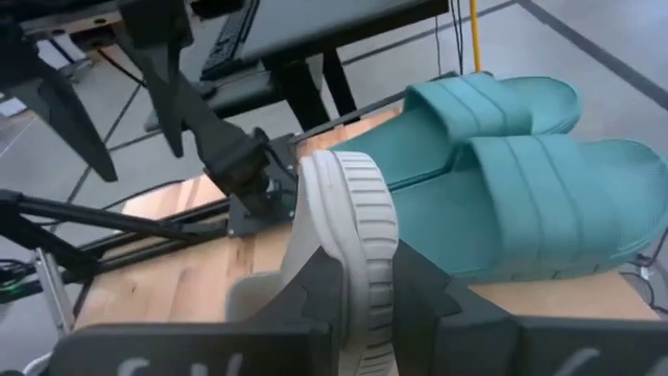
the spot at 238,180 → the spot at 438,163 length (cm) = 30
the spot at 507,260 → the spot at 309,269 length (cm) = 19
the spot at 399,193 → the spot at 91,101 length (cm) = 507
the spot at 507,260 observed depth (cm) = 22
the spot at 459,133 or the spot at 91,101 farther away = spot at 91,101
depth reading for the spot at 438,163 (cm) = 30
